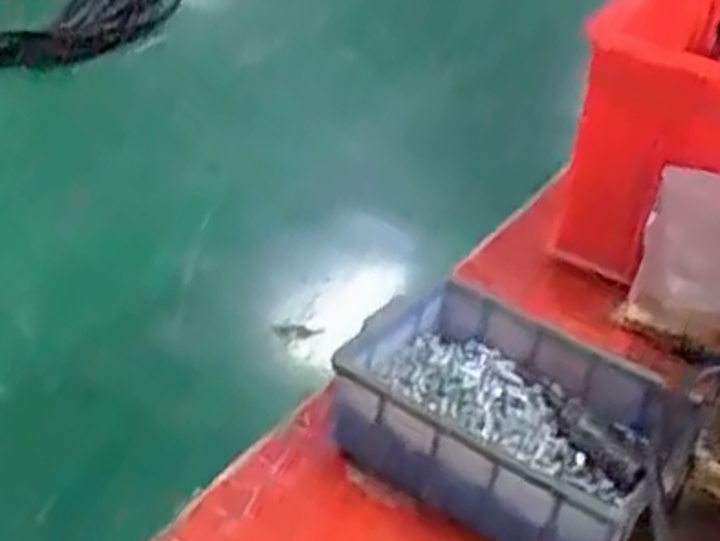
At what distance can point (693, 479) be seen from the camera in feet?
1.550

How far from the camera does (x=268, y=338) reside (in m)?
1.965

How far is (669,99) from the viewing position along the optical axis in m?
0.630

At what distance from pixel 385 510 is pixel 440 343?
0.283 feet

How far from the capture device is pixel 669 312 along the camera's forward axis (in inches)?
24.92

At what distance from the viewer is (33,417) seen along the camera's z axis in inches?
67.65

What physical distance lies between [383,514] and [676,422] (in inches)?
5.34

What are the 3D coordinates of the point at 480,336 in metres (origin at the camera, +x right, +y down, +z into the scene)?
(0.058, 0.032, 0.568)

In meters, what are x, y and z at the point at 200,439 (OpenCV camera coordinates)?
(-0.227, 0.240, 1.649)

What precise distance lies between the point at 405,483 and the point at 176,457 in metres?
1.164

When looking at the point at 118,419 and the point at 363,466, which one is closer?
the point at 363,466

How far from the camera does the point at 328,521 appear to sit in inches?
20.03

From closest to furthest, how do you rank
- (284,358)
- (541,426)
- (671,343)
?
(541,426) → (671,343) → (284,358)

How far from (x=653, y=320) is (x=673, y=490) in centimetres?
17.6

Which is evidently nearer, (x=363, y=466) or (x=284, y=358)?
(x=363, y=466)

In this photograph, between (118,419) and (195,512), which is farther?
(118,419)

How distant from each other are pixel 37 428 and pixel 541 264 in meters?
1.193

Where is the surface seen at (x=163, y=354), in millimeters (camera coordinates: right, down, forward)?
(-299, 129, 1767)

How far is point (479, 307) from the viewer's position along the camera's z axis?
565 mm

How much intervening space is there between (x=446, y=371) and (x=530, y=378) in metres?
0.040

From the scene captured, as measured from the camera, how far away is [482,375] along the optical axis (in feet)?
1.801

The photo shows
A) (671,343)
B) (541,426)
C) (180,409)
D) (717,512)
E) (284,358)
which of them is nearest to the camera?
(717,512)

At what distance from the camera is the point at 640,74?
61.9 cm
